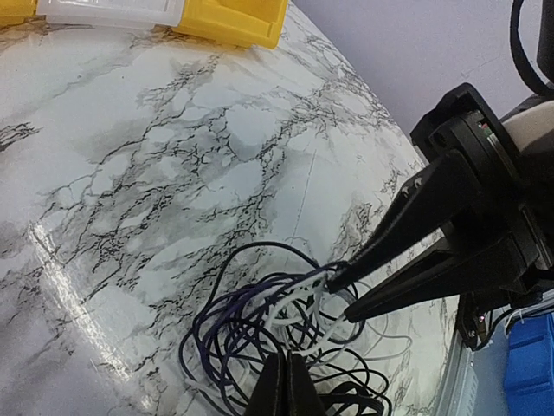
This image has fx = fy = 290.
Along the gripper's forward direction, how far do the fingertips have left to the yellow bin located at (245, 23)?
241 mm
I'm trying to aim at the yellow bin located at (245, 23) — tell me the sideways and up/down shift.
Left: 39 mm and up: 155 mm
